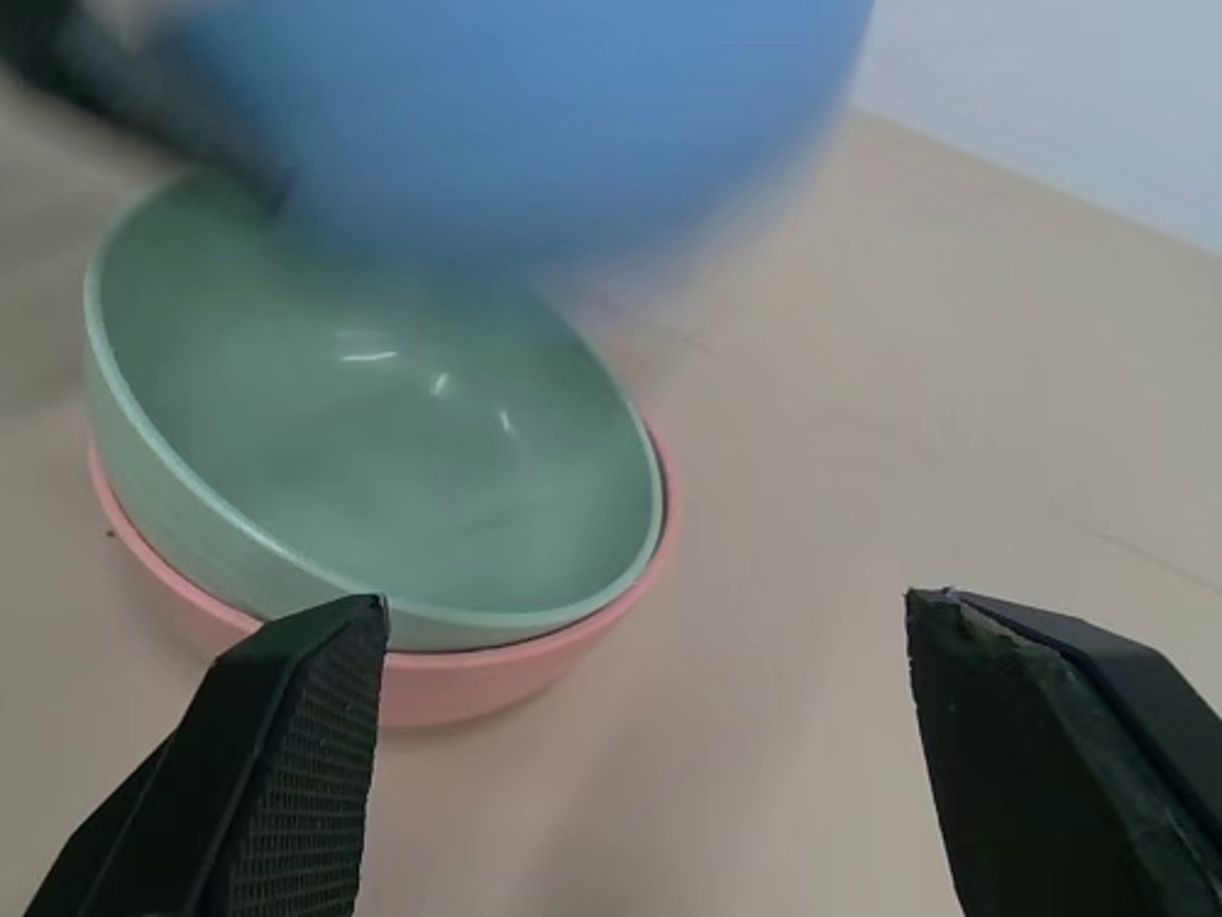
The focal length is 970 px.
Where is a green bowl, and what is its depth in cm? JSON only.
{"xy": [375, 446], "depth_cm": 26.4}
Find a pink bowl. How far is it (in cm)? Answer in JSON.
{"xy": [448, 678], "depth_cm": 18.2}
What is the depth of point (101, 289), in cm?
18.9
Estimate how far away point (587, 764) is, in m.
0.23
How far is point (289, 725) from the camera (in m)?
0.07
